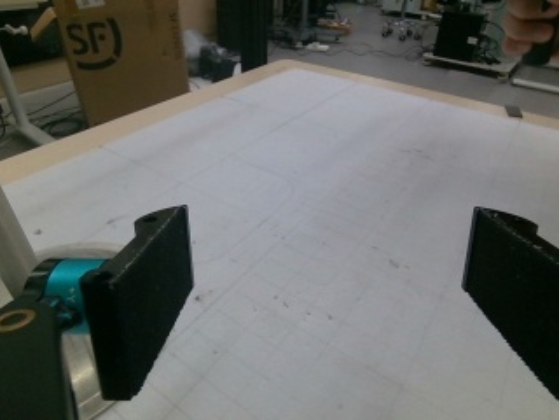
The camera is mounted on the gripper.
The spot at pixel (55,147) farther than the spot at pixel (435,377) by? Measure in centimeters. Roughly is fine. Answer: 23
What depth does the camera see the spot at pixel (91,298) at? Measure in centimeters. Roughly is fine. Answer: 6
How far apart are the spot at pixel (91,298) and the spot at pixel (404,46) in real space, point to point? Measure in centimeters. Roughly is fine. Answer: 407
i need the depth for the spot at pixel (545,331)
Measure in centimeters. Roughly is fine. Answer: 7
